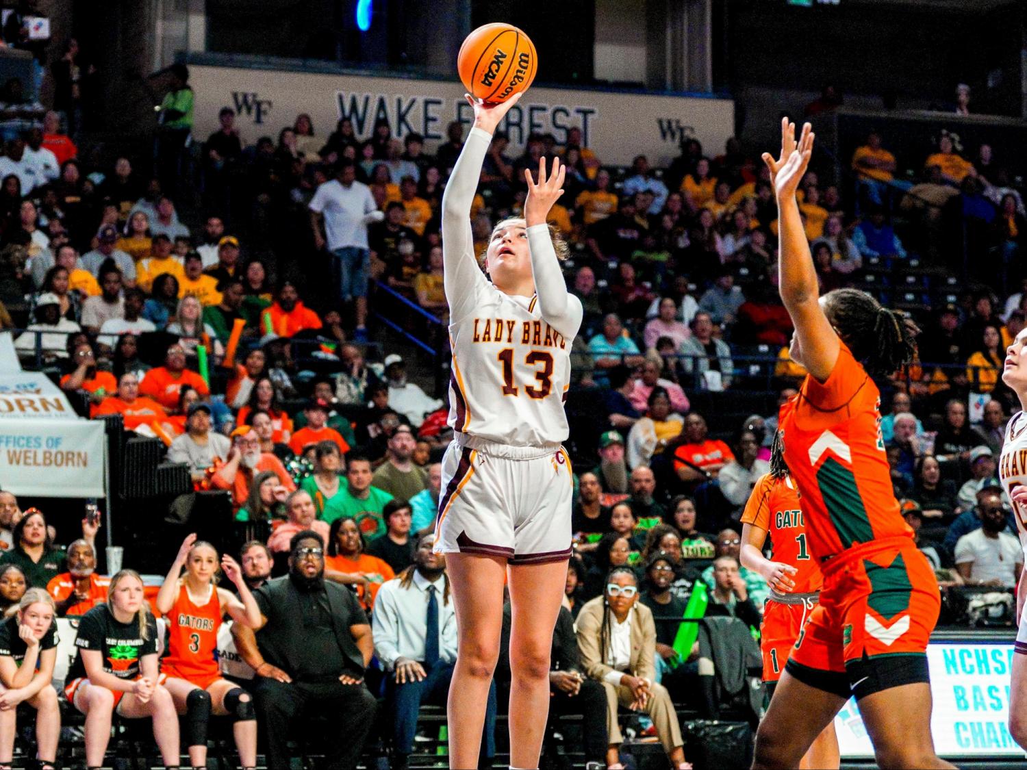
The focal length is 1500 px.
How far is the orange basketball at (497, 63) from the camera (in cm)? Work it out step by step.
Edges: (496, 22), (496, 104)
True span ≈ 29.8 cm
Span in the image = 104 − 22 = 82 px
Distance from the camera = focal length × true span ÷ span in the image = 1500 × 29.8 ÷ 82 = 545.1 cm
